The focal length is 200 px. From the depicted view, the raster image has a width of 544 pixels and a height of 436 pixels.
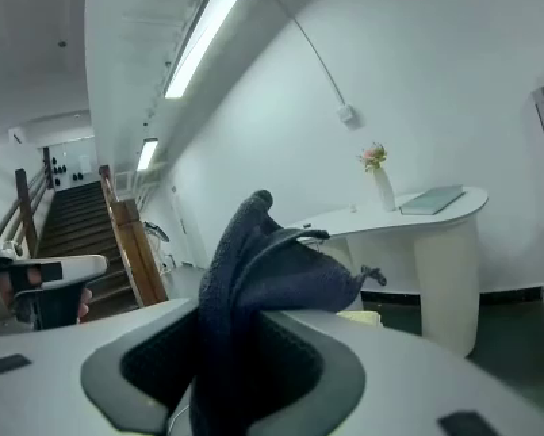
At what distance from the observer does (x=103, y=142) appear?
2023 millimetres

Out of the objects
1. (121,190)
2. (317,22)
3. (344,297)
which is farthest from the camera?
(121,190)

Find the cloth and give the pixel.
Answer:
(253,274)

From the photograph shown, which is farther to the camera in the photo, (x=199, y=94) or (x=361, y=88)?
(x=199, y=94)

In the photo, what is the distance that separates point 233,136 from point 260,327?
2183mm

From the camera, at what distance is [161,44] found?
4.096 ft

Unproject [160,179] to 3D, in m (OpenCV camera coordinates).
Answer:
(-2.507, -0.869, 4.106)

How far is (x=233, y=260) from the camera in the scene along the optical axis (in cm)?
9.9

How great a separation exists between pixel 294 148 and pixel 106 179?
271.0 centimetres

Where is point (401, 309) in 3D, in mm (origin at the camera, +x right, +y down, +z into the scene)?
(908, 624, 1312)

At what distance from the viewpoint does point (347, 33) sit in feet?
3.263

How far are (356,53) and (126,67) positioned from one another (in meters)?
1.891

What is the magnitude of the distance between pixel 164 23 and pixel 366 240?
225.7 cm

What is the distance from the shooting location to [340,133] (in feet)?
4.285

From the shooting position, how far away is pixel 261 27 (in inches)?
52.23

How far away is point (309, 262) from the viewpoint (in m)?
0.110

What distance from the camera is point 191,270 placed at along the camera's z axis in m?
3.902

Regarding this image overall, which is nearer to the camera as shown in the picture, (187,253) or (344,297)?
(344,297)
